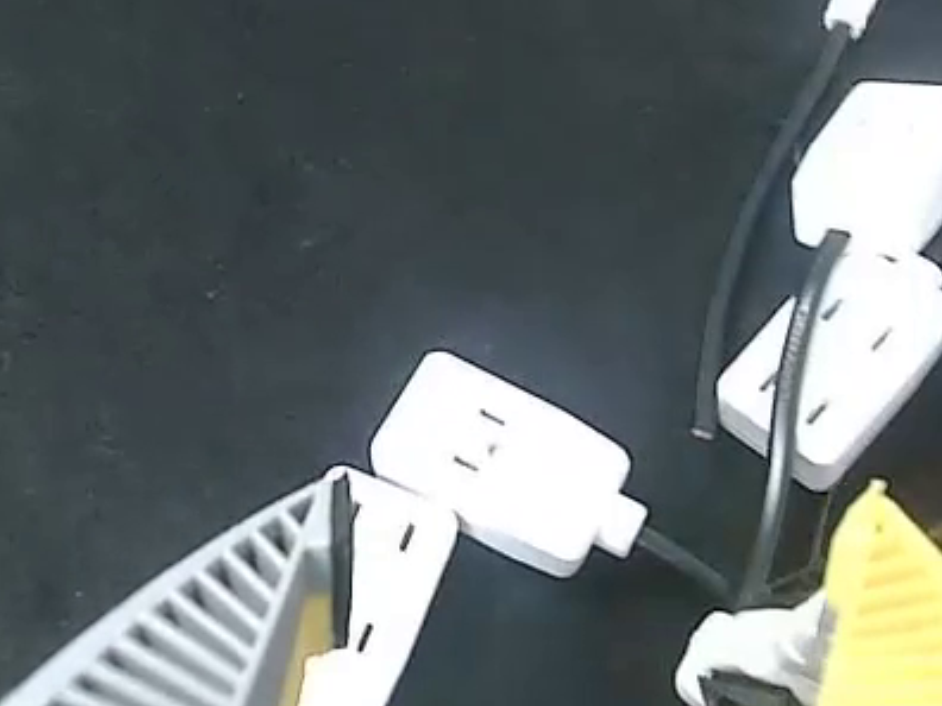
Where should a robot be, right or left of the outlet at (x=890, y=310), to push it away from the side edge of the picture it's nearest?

Right

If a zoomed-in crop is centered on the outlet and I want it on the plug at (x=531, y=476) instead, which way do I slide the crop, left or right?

Left

